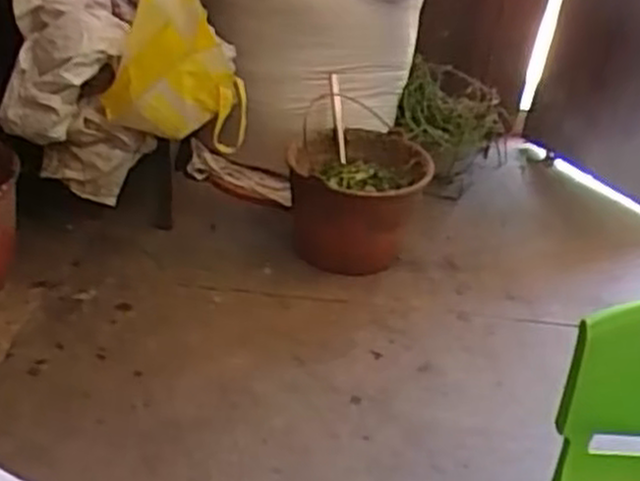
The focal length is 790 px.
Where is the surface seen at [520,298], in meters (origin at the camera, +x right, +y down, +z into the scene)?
(0.449, 0.132, 1.800)

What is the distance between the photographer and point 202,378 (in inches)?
54.94

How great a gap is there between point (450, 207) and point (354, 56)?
18.61 inches

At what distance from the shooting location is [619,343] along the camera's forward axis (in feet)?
3.015

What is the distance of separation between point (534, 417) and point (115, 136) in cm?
103.9

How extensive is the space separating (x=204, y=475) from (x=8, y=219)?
0.627m

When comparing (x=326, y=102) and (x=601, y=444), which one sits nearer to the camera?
(x=601, y=444)

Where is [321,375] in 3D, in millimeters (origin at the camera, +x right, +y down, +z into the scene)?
(3, 259, 1506)

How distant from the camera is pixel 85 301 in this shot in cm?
165.3

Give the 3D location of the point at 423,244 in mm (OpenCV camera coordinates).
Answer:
(242, 11, 1885)

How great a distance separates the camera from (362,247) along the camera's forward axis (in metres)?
1.726

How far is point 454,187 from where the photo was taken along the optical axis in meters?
2.214

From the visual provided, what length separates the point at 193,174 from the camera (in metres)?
2.137

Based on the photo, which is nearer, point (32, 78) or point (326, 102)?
point (32, 78)

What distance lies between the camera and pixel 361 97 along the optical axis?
6.920 feet

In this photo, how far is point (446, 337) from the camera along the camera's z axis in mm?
1659

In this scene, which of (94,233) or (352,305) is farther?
(94,233)

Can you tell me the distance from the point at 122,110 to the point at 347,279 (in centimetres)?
61.0

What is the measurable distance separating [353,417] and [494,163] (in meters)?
1.268

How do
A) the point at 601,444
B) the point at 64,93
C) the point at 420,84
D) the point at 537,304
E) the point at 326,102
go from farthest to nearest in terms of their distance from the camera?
the point at 420,84
the point at 326,102
the point at 537,304
the point at 64,93
the point at 601,444

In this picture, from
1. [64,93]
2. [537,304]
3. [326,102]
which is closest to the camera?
[64,93]

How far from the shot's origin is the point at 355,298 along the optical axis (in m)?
1.719

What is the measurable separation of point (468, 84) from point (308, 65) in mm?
453
